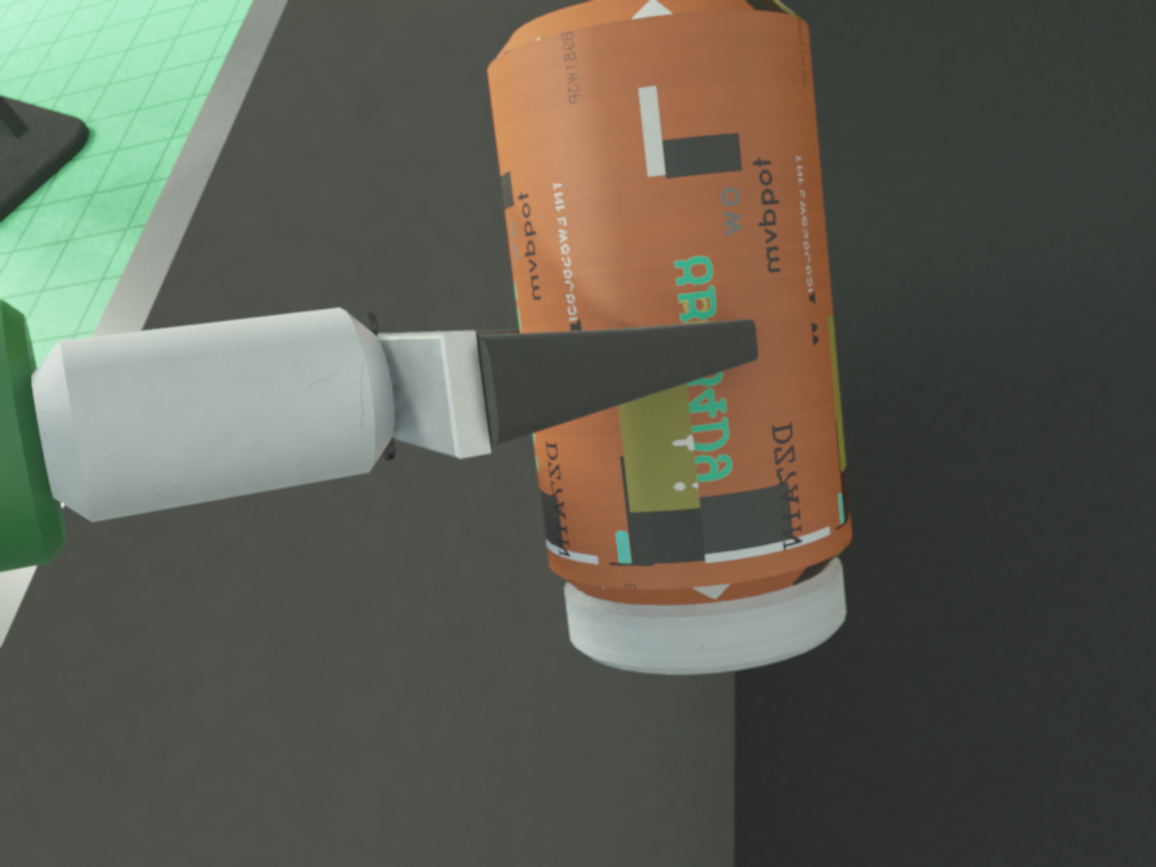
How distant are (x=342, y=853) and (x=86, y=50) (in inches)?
26.78

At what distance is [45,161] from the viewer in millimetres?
735

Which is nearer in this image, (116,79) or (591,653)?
(591,653)

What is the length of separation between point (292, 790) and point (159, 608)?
101 millimetres

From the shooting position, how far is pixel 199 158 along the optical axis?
0.414 meters

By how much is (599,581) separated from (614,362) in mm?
67

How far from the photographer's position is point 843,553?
134.6 centimetres

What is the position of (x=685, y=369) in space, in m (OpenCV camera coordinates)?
(0.019, -0.011, 0.193)

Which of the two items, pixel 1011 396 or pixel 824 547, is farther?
pixel 1011 396

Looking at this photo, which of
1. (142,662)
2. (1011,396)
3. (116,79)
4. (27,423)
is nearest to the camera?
(27,423)

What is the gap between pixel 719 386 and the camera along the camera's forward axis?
0.714 ft

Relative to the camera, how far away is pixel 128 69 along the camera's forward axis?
2.640ft

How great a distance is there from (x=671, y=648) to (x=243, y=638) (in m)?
0.216

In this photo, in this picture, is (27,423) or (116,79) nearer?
(27,423)

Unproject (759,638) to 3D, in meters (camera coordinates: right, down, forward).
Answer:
(0.038, 0.042, 0.228)

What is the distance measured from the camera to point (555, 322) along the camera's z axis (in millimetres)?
228

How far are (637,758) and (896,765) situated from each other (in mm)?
443

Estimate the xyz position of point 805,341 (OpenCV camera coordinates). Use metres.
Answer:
(0.047, -0.019, 0.226)

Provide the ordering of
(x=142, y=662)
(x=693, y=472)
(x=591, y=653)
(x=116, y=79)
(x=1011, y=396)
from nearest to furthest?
(x=693, y=472) < (x=591, y=653) < (x=142, y=662) < (x=116, y=79) < (x=1011, y=396)

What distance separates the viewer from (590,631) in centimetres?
24.2

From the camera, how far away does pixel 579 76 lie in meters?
0.213

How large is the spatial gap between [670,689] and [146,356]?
85.9cm

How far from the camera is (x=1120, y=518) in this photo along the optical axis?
49.77 inches
